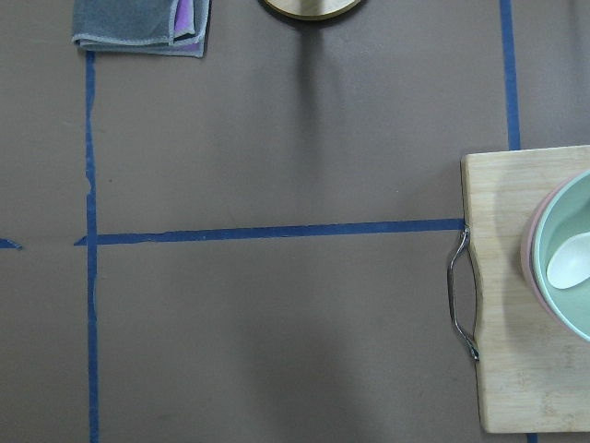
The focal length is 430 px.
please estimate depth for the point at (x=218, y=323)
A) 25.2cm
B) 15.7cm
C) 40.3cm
C

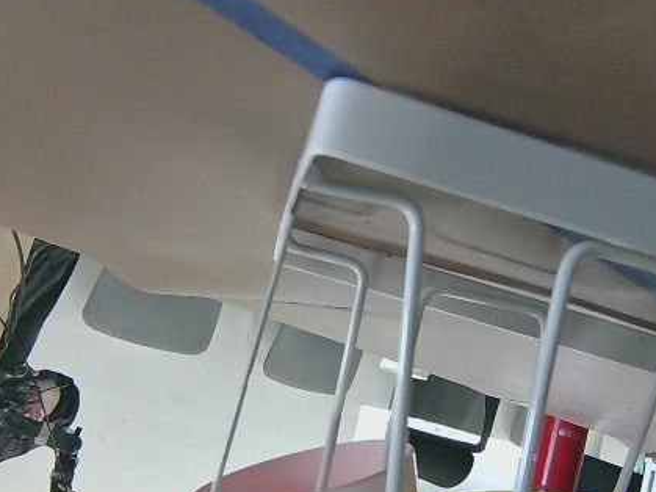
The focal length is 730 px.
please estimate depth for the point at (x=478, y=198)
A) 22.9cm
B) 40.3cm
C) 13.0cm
C

